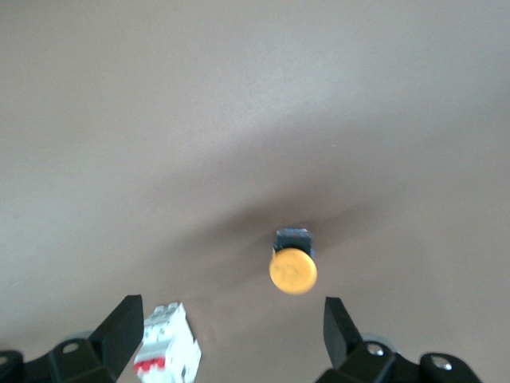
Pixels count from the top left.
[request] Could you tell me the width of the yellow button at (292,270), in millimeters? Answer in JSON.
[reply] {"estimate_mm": 37}
